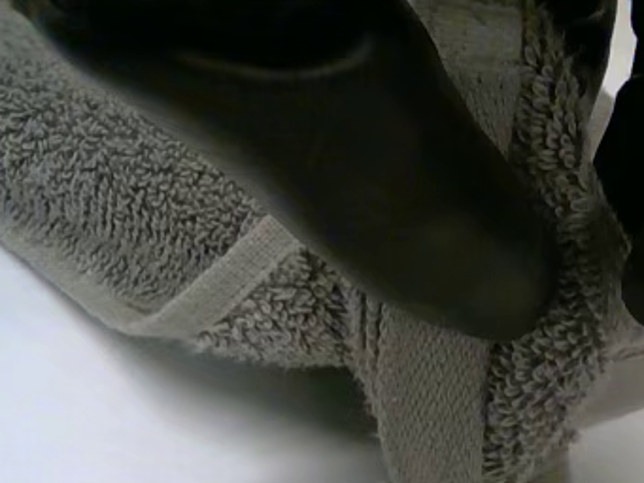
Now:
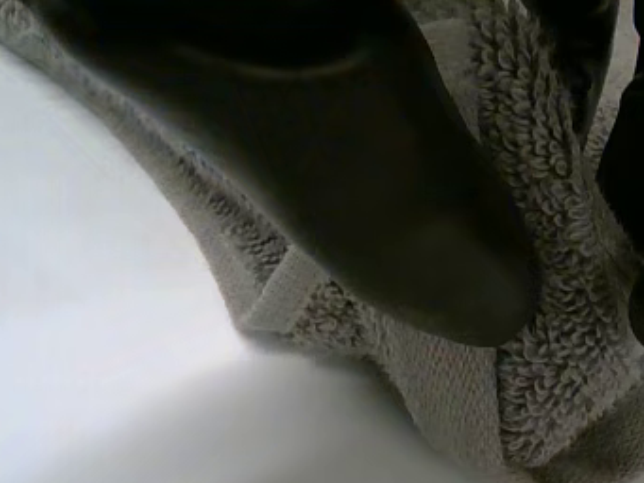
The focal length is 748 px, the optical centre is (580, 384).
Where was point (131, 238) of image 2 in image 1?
[25, 373]
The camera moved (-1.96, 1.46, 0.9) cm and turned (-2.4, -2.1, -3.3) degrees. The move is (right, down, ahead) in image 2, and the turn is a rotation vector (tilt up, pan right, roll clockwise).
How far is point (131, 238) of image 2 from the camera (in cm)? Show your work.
Match in image 1: (25, 373)
Lens distortion: too large to triangulate
Depth by eye ≈ 15.4 cm
